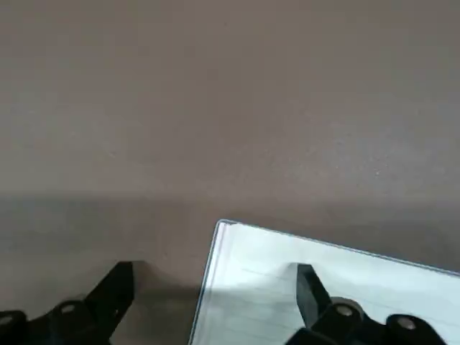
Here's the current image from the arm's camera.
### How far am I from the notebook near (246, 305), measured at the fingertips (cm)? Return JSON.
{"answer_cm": 2.6}

